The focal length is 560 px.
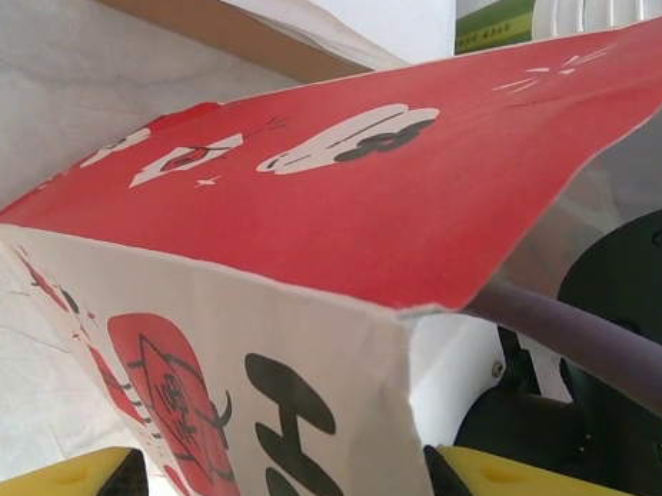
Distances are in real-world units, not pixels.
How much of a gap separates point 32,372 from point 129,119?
13.9 centimetres

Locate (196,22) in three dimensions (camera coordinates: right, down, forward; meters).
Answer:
(-0.070, -0.117, 0.288)

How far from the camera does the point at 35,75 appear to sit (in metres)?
0.26

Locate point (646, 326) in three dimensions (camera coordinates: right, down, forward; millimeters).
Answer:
(58, 15, 108)

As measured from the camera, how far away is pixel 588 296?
119 mm

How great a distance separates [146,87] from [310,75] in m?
0.10

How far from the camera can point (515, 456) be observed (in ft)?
0.56

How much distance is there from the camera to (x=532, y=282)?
17.8cm

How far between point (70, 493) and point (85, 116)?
247mm

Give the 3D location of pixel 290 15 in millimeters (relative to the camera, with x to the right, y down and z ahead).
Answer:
(-20, -115, 280)

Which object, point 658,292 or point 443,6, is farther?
point 443,6

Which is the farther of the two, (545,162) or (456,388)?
(456,388)

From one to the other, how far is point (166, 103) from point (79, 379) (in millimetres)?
155

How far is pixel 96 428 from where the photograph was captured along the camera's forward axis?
0.28m

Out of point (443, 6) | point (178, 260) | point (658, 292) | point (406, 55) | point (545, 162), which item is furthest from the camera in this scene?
point (443, 6)

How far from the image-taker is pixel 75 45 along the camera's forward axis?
0.888 feet

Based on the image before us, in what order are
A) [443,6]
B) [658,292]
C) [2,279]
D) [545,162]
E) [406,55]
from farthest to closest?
[443,6]
[406,55]
[2,279]
[658,292]
[545,162]

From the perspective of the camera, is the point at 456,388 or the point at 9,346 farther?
the point at 9,346

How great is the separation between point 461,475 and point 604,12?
323 mm

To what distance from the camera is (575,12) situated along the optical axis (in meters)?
0.34

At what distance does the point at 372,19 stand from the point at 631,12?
0.447 feet

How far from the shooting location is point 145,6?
27.5 centimetres

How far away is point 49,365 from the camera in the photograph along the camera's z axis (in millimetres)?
268
